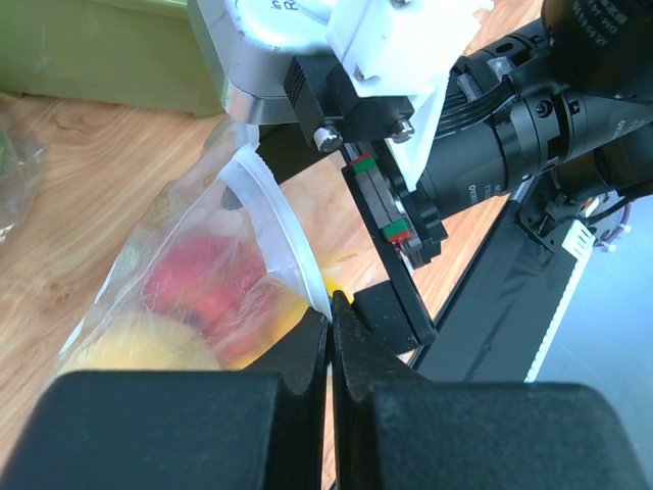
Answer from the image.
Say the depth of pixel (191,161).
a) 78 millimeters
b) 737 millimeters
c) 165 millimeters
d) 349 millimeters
d
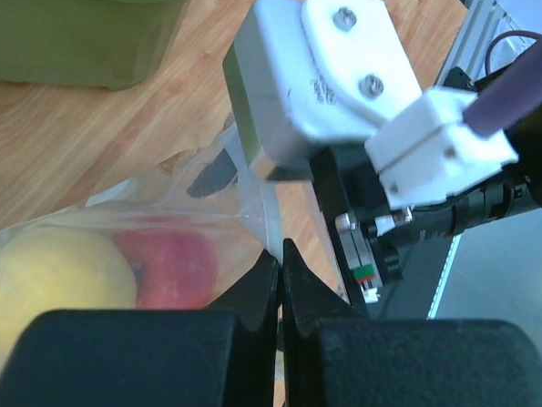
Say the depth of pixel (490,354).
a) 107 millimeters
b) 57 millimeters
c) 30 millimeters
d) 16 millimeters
c
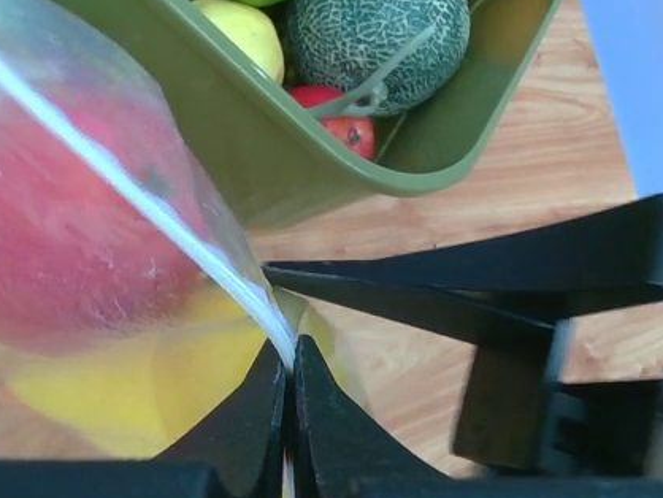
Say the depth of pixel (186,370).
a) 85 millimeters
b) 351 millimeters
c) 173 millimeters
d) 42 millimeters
c
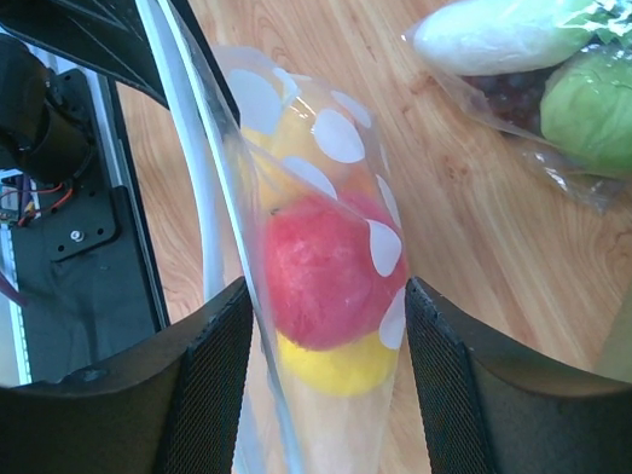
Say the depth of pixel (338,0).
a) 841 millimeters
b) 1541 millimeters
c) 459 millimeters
c
